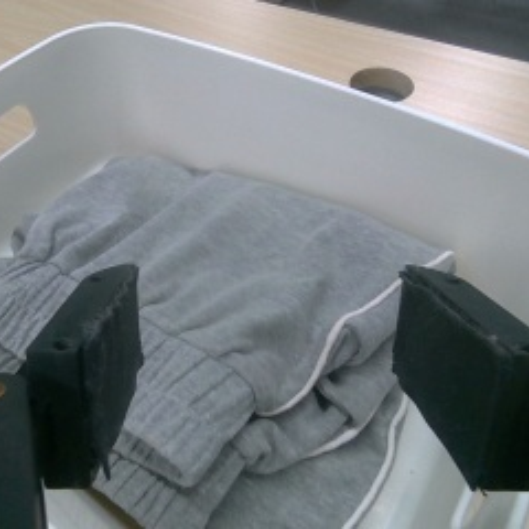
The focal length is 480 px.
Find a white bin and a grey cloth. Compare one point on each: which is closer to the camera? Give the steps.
White bin: at (126, 91), depth ≈ 30.5 cm
Grey cloth: at (267, 265), depth ≈ 23.7 cm
Depths: 23.7 < 30.5
Closer to the camera: grey cloth
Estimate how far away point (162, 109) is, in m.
0.303
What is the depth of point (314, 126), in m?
0.240
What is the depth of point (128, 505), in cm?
17.8
